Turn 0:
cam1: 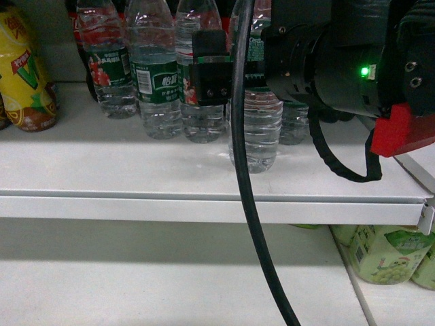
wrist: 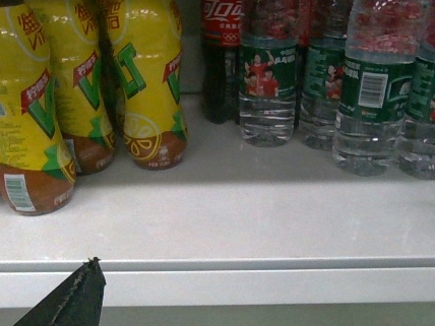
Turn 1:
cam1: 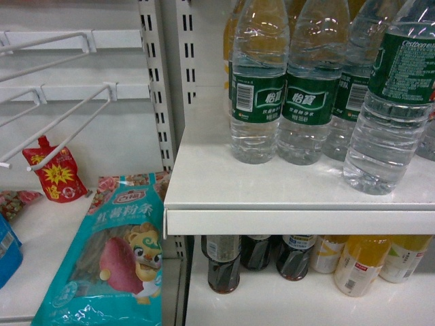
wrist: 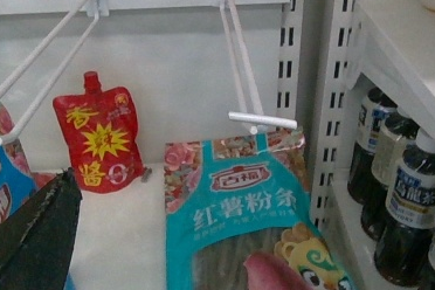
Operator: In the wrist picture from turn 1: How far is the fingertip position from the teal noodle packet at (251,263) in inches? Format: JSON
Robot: {"value_in": 16.0}
